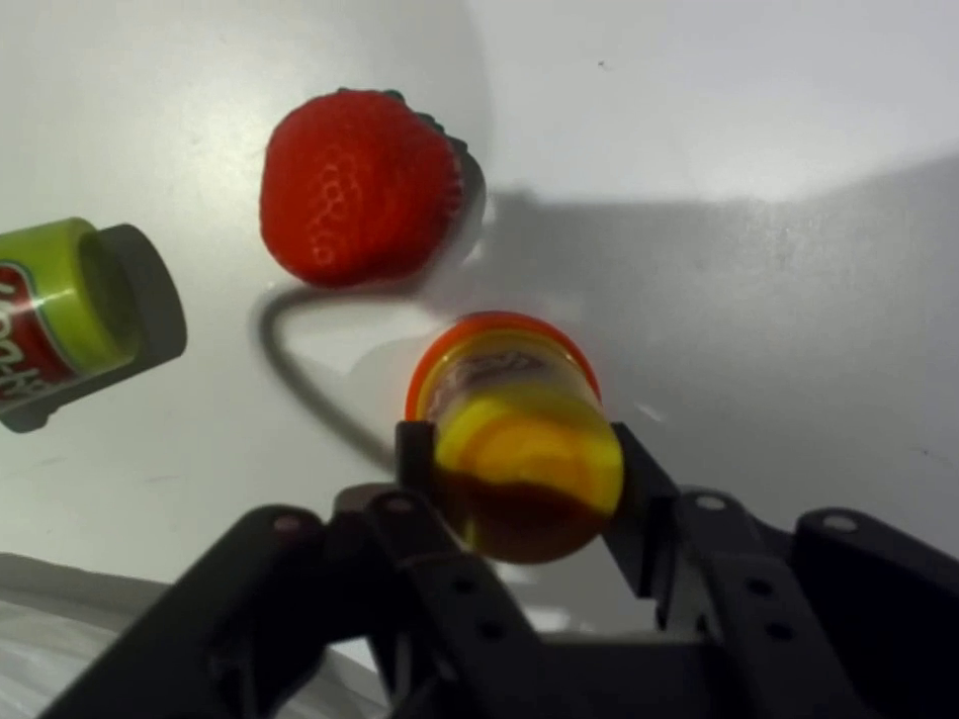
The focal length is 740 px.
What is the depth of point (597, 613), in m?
0.213
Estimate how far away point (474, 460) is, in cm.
14.1
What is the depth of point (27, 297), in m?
0.168
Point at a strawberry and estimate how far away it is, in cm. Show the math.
Position in the image: (359, 200)
Edges: (261, 188), (461, 188)
Size in pixels = 461 - 261 = 200 px
Physical size: about 4.4 cm
Depth = focal length * physical size / size in pixels = 740 * 4.4 / 200 = 16.3 cm
